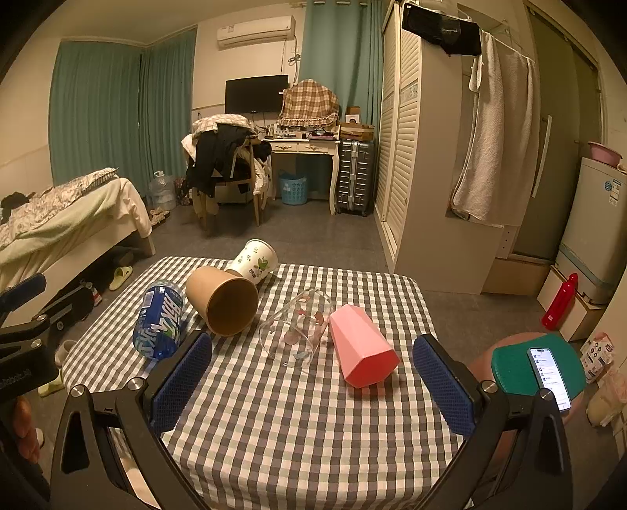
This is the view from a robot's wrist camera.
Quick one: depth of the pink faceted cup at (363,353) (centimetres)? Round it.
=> Approximately 23 cm.
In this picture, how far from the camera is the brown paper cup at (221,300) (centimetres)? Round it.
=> Looks like 35 cm.
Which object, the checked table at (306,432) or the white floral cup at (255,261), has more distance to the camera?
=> The white floral cup is deeper.
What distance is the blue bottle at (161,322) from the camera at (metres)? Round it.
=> Roughly 0.25 m from the viewpoint.
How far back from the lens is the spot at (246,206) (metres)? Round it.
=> Maybe 2.38 m.
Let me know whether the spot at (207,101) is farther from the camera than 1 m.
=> yes
